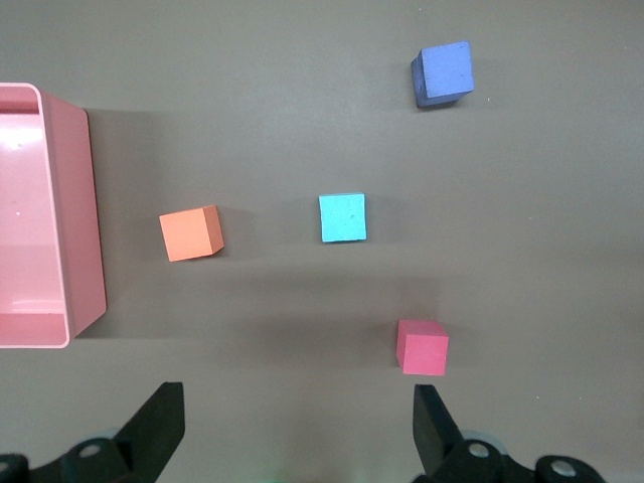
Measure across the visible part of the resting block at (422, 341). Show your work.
True size ≈ 7.3 cm
Edges: (420, 373), (424, 321)
Size in pixels = sqrt((424 - 420)^2 + (373 - 321)^2) = 52 px
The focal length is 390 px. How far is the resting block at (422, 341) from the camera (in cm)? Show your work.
Depth = focal length * true size / size in pixels = 390 * 7.3 / 52 = 54.8 cm
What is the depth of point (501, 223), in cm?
56.3
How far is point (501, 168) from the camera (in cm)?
55.0
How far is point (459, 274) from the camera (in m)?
0.576
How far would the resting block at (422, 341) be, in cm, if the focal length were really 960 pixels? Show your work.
Depth = focal length * true size / size in pixels = 960 * 7.3 / 52 = 134.8 cm
